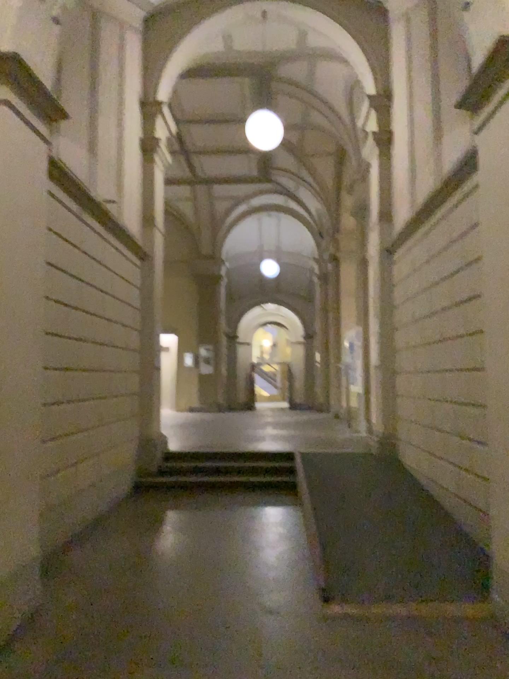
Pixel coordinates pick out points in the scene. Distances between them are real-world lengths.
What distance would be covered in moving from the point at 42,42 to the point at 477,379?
12.5ft

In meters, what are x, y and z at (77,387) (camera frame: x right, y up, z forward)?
(-1.50, -0.47, 4.82)

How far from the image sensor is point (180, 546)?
454 centimetres

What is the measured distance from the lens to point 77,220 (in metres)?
4.88

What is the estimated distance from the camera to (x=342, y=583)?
3.70 meters

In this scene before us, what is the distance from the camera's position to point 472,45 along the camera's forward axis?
11.4 ft

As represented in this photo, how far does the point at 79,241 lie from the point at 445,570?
3859 millimetres

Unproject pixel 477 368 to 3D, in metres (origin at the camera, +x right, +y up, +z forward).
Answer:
(1.78, -0.29, 4.50)

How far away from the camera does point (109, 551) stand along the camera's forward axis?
4.43 m

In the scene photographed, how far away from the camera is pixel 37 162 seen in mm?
3295

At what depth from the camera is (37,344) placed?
10.8 ft

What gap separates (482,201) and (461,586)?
2416 mm

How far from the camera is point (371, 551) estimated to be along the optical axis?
166 inches

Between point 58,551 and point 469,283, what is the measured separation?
151 inches

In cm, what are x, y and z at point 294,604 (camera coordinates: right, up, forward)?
(25, -165, 343)

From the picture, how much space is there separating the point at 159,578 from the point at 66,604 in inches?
25.9

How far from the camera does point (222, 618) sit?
325 cm
